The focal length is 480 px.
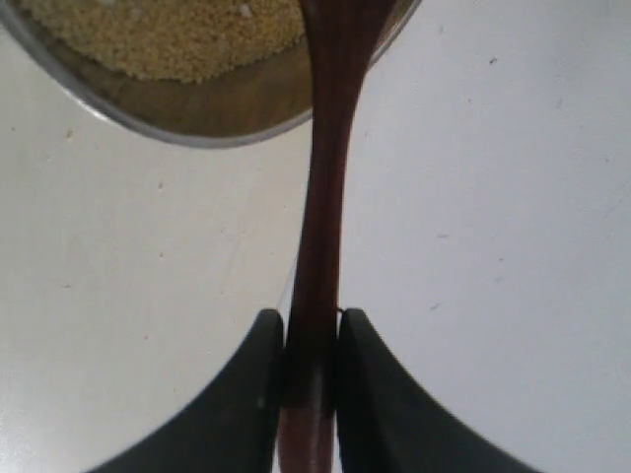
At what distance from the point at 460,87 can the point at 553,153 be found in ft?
0.18

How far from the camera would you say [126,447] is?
0.35 metres

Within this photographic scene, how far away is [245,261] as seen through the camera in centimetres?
31.7

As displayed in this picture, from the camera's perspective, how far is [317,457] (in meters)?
0.10

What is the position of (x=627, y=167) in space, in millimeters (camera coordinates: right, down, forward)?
(135, -21, 211)

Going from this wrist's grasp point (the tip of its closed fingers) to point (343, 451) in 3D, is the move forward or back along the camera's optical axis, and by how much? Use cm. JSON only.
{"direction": "back", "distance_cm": 1.9}

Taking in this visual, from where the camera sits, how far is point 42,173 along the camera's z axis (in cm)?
17.1

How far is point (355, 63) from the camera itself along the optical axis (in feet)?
0.34

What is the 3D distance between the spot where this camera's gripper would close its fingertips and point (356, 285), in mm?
220

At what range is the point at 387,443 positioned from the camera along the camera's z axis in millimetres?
66

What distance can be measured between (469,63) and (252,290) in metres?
0.21

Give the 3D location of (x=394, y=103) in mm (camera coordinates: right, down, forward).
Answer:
(47, -64, 277)

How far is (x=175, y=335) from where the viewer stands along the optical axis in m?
0.31

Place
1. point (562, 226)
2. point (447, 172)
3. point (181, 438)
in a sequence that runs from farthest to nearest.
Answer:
point (447, 172), point (562, 226), point (181, 438)

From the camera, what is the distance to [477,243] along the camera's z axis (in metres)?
0.27

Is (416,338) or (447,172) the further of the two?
(416,338)

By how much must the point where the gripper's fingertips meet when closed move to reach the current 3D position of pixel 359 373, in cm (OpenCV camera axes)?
(0.9, -0.4, -3.3)

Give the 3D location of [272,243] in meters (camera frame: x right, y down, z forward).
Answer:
(-0.027, 0.019, 0.330)

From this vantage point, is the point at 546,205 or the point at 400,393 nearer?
the point at 400,393

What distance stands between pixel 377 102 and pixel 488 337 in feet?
0.49

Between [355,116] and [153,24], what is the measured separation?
18.8cm

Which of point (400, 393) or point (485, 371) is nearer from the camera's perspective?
point (400, 393)

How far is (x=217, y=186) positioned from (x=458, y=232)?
0.14m

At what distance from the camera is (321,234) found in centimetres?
10.3

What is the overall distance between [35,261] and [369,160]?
0.19 m

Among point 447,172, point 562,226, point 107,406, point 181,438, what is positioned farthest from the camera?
point 107,406

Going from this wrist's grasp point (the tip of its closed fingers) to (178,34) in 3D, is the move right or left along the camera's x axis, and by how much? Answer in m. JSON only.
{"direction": "left", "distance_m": 0.035}
